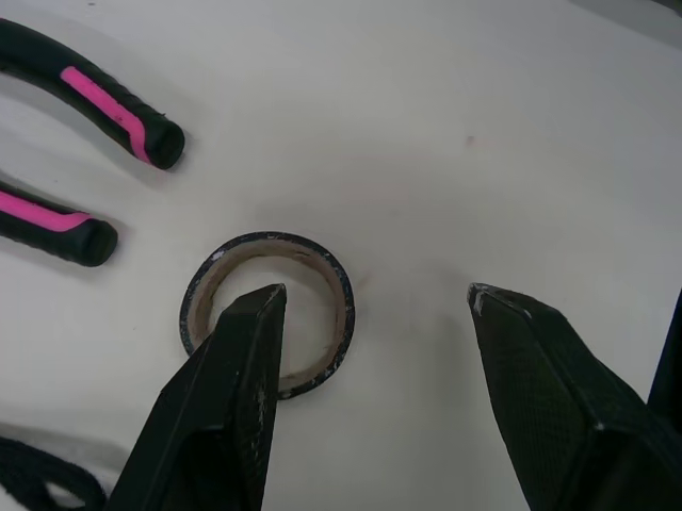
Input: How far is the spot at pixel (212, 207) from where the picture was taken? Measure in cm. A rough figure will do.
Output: About 12 cm.
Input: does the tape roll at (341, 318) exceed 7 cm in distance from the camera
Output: Yes.
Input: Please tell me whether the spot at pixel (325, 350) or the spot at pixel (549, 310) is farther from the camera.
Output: The spot at pixel (325, 350) sits farther back.
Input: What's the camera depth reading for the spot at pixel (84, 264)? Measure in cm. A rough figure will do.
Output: Close to 11 cm.
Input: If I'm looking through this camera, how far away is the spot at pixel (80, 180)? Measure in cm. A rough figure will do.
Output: Somewhere near 11 cm.
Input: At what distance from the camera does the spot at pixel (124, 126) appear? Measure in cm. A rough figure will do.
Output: Looks like 11 cm.
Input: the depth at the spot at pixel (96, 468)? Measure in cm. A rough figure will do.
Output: 10 cm.
